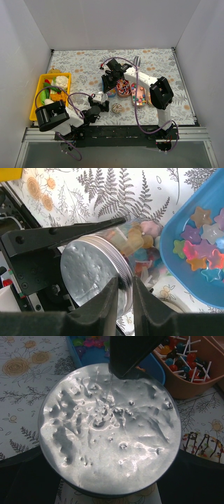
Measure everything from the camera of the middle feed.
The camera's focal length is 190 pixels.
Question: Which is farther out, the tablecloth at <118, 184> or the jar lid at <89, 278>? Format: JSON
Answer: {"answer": "tablecloth"}

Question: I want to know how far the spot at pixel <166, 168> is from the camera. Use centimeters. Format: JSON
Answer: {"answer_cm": 19.2}

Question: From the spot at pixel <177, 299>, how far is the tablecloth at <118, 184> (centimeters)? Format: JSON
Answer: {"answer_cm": 17.0}

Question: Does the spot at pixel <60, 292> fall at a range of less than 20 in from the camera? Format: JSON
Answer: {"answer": true}

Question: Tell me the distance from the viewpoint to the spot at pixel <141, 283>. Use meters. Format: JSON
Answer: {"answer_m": 0.123}

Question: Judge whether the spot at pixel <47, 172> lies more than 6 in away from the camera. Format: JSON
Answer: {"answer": true}

